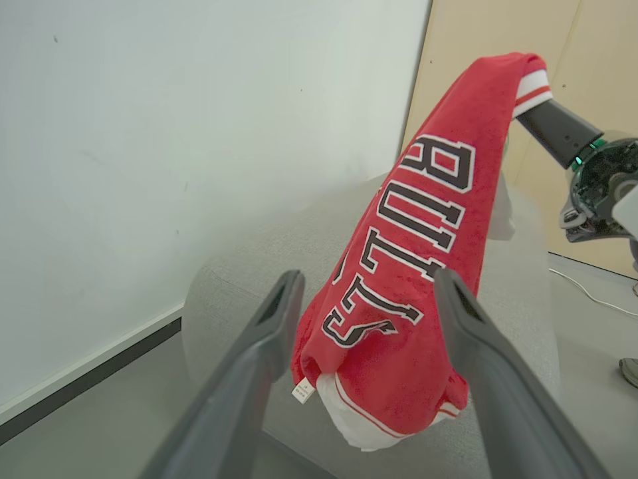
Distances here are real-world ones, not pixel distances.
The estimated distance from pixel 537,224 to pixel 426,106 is 857 millimetres.
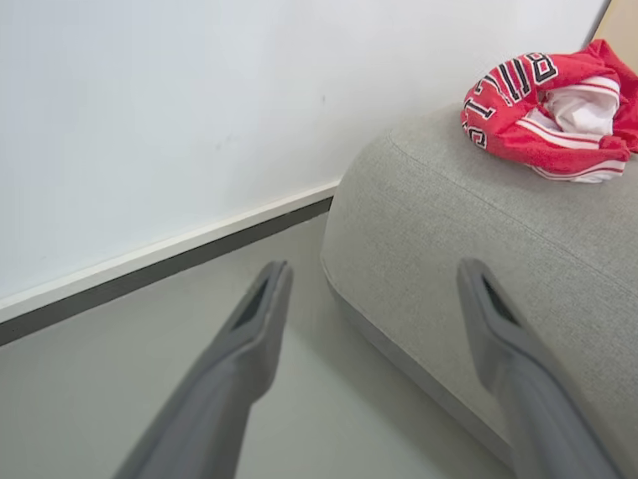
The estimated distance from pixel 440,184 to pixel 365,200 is 95 millimetres.
